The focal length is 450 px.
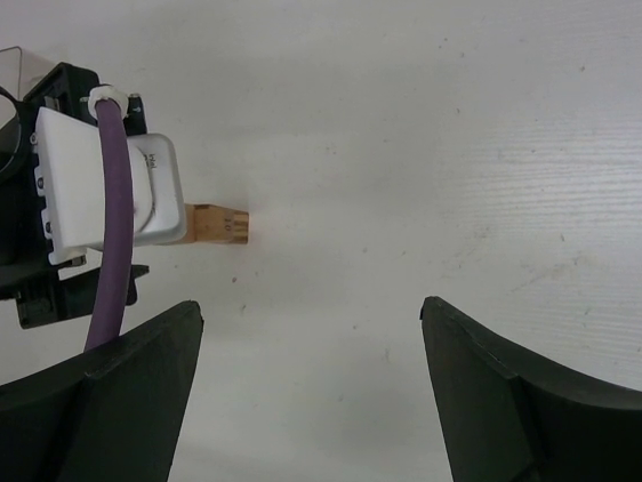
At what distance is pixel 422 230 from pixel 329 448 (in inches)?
7.71

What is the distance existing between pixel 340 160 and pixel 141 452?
1.020 ft

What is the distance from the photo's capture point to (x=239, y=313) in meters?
0.414

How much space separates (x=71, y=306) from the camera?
236mm

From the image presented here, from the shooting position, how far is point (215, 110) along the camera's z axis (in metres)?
0.439

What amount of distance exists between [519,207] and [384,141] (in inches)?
4.60

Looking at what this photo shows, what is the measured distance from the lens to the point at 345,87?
0.386 meters

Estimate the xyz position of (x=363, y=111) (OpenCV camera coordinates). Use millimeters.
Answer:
(36, -108, 378)

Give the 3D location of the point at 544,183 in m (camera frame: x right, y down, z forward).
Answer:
(0.160, -0.041, 0.320)

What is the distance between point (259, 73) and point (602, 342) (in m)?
0.355

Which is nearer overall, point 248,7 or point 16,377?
point 248,7

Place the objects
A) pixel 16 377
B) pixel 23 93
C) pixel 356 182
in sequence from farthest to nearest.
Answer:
pixel 16 377
pixel 23 93
pixel 356 182

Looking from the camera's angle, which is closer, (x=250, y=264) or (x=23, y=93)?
(x=250, y=264)

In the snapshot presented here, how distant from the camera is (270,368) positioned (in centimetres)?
39.8

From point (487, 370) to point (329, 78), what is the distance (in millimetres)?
348

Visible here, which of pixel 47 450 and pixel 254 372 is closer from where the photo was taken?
pixel 47 450

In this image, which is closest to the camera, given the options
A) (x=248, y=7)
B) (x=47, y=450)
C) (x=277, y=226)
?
(x=47, y=450)

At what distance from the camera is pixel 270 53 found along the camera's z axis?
0.418m

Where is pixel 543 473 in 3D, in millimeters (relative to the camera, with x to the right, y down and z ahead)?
(34, 35, 66)

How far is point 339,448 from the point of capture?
14.49 inches

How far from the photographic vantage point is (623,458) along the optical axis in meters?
0.051

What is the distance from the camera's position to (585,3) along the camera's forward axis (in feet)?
1.042

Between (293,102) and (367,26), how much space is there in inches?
3.50
